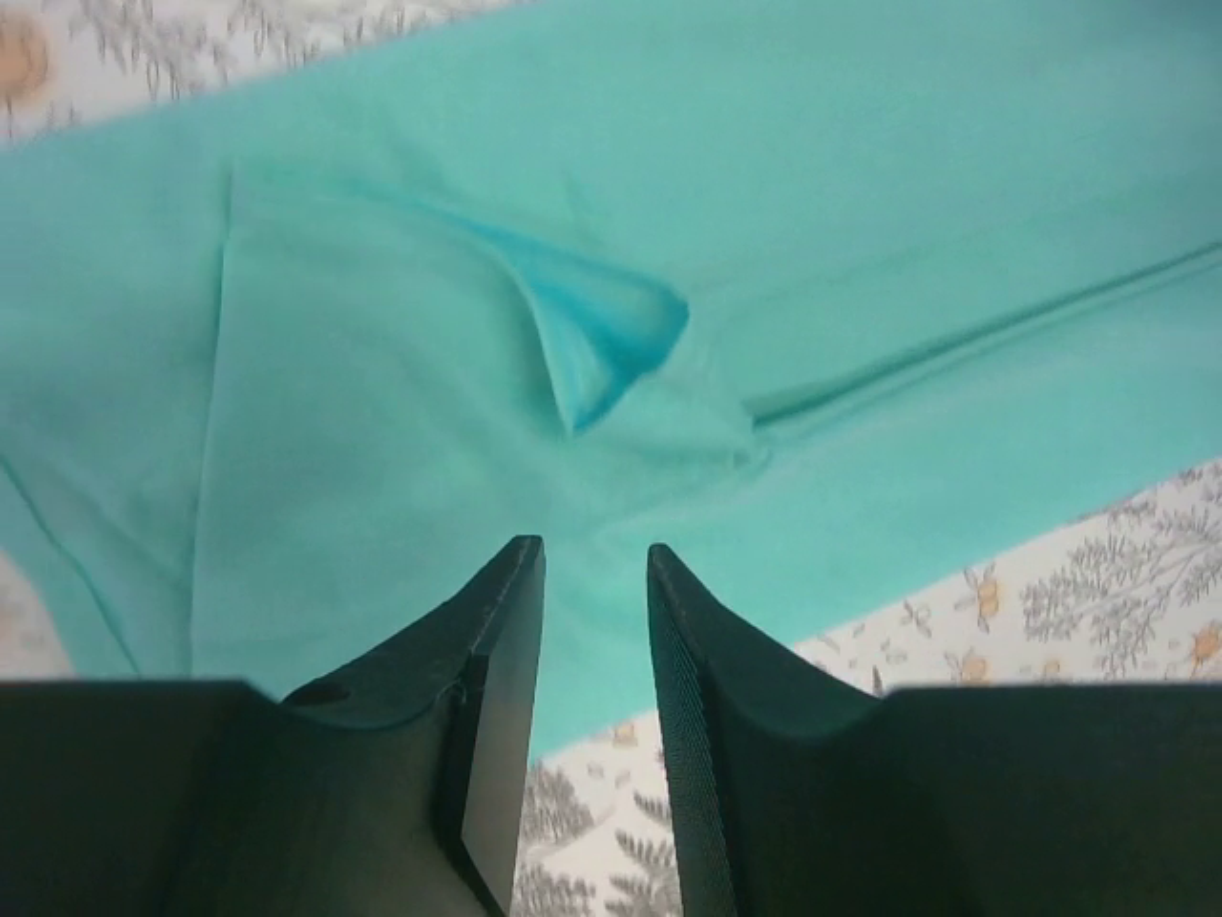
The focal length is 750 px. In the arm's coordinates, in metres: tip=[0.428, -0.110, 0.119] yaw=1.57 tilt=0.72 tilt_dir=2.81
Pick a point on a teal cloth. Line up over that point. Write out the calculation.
Teal cloth: pixel (825, 297)
Spot straight below the gripper: (508, 456)
Offset right in the picture ≈ 0.113 m
Offset up in the picture ≈ 0.052 m
Picture right, in the arm's axes = (cos(yaw), sin(yaw)) = (cos(1.57), sin(1.57)) = (0.001, 1.000)
Picture up, in the arm's axes = (-sin(yaw), cos(yaw)) = (-1.000, 0.001)
Move = offset right × picture right + offset up × picture up = 0.113 × (0.001, 1.000) + 0.052 × (-1.000, 0.001) = (-0.052, 0.113) m
Target = tip + move = (0.428, -0.110) + (-0.052, 0.113) = (0.376, 0.003) m
Length of the move = √((-0.052)² + 0.113²) = 0.124 m
Already lined up (within 0.02 m)? 0.124 ≥ 0.02, so no
